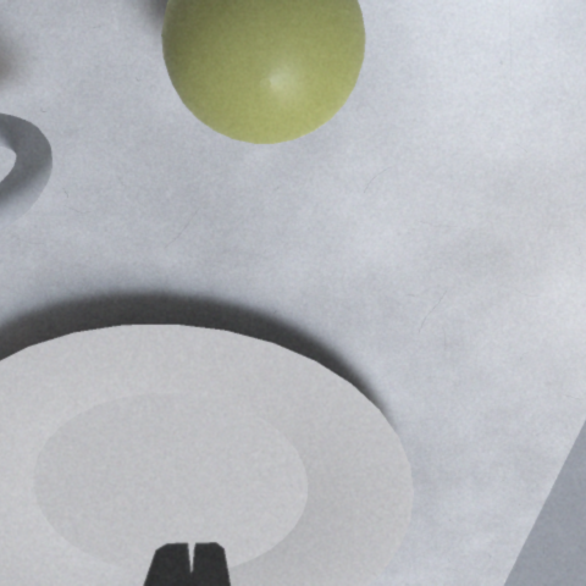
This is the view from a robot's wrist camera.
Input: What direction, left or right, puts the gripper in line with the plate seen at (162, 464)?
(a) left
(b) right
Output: (a) left
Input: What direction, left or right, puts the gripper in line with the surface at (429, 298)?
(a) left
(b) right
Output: (b) right
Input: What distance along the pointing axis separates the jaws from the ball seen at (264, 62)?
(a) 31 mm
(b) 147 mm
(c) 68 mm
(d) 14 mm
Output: (b) 147 mm
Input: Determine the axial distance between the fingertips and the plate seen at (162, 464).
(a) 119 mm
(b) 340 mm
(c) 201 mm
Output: (c) 201 mm
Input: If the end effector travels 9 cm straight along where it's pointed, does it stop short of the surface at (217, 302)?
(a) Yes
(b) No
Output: (a) Yes
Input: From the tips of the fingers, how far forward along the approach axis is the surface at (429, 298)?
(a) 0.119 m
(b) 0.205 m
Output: (b) 0.205 m
